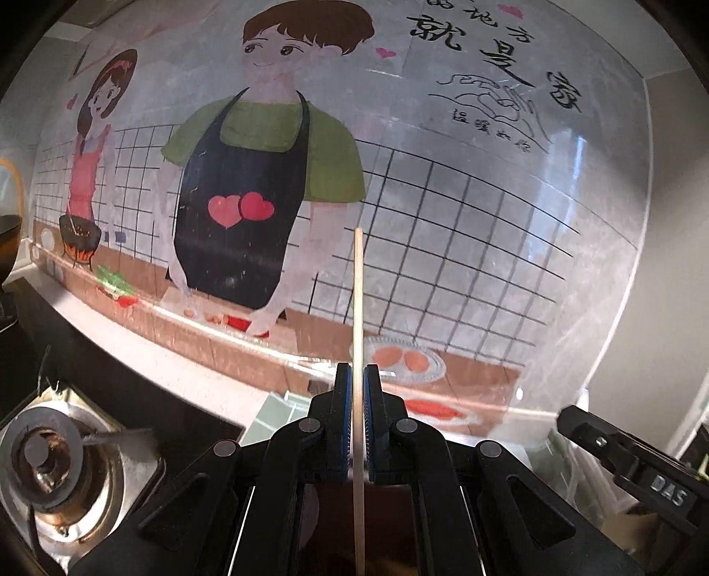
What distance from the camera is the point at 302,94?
224 millimetres

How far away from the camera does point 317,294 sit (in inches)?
11.54

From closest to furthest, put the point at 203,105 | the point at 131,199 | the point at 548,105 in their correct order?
1. the point at 548,105
2. the point at 203,105
3. the point at 131,199

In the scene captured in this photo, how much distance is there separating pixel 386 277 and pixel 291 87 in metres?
0.235

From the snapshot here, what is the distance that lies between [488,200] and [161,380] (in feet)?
1.416

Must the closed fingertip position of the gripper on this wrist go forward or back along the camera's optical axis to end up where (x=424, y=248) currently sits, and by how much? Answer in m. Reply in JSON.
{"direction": "forward", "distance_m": 0.137}

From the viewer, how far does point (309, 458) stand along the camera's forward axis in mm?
70

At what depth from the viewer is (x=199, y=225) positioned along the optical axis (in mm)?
279

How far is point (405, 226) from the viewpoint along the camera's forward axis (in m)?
0.263

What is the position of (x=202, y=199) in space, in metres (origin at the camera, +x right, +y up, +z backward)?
(-0.181, 0.118, -0.269)

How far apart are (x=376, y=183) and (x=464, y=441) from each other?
339mm

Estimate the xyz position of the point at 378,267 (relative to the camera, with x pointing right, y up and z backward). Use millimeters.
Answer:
(24, 33, -278)

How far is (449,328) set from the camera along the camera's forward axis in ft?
0.958

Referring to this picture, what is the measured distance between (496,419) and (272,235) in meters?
0.371

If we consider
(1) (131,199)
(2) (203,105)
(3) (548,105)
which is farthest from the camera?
(1) (131,199)

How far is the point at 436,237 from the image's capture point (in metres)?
0.263

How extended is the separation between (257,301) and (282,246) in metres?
0.073

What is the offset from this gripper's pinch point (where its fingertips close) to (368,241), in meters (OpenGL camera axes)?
(0.013, 0.093, -0.140)

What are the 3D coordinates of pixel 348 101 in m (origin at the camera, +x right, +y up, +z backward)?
(-0.007, 0.202, -0.225)

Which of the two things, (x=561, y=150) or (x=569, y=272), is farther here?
(x=569, y=272)

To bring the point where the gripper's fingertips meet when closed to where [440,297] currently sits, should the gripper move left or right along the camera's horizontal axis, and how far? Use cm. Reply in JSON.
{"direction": "right", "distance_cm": 9.1}

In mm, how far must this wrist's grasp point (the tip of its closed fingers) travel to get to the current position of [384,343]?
178

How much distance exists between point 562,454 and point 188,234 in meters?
0.603

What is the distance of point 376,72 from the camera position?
210 millimetres

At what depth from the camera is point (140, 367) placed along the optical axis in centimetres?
26.9

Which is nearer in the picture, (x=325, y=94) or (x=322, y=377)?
(x=325, y=94)

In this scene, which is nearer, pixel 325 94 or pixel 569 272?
pixel 325 94
